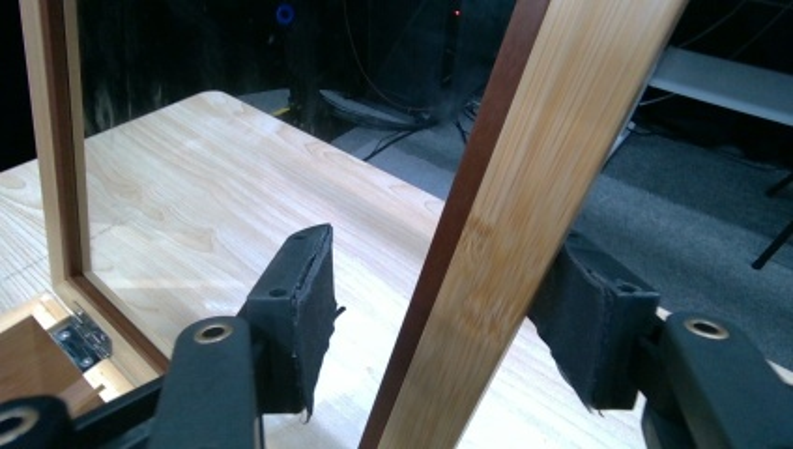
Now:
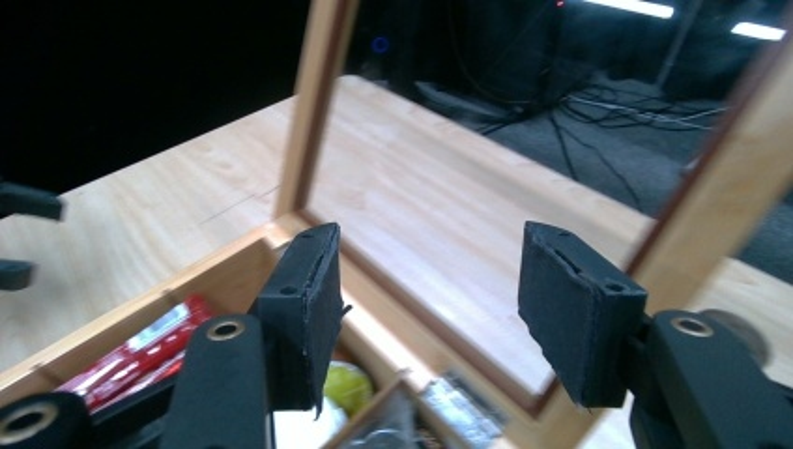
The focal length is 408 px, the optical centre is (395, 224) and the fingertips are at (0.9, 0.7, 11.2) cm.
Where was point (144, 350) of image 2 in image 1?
out of view
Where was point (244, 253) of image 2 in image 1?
[9, 335]
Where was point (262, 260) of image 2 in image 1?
[37, 344]
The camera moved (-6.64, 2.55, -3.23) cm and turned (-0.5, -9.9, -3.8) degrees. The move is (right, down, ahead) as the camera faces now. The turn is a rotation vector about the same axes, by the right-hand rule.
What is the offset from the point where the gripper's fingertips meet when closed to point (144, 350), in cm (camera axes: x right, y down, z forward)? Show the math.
Match in image 1: out of view, so can't triangulate
Estimated depth ≈ 23.4 cm
Right of the camera = (x − centre x) × depth ÷ focal length = (144 − 395) × 23.4 ÷ 408 = -14.4 cm
Down from the camera = (y − centre y) × depth ÷ focal length = (350 − 224) × 23.4 ÷ 408 = 7.2 cm
Offset = (right, down, depth) − fingertips = (-14.4, 7.2, 23.4) − (0.9, 0.7, 11.2) = (-15.3, 6.5, 12.2) cm
If I closed now, would that point be between the fingertips? no
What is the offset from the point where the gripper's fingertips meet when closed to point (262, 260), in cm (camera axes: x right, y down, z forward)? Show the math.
Match in image 1: (37, 344)
Lens distortion: small
Corrected for the turn = (37, 344) rotated by (0.5, 9.9, 3.8) degrees = (141, 307)
Disparity in x = 141 − 262 = -121 px
Pixels from centre = 141 − 395 = -254 px
Depth = (focal length × move right − pixels from centre × move ahead) ÷ disparity = (408 × (-6.64) − (-254) × (-3.23)) ÷ (-121) = (-2709.12 − 820.42) ÷ (-121) = -3529.54 ÷ (-121) = 29.2 cm
Right of the camera = (x − centre x) × depth ÷ focal length = (262 − 395) × 29.2 ÷ 408 = -9.5 cm
Down from the camera = (y − centre y) × depth ÷ focal length = (260 − 224) × 29.2 ÷ 408 = 2.6 cm
Offset = (right, down, depth) − fingertips = (-9.5, 2.6, 29.2) − (0.9, 0.7, 11.2) = (-10.4, 1.9, 18.0) cm
If I closed now, would that point be between the fingertips? no
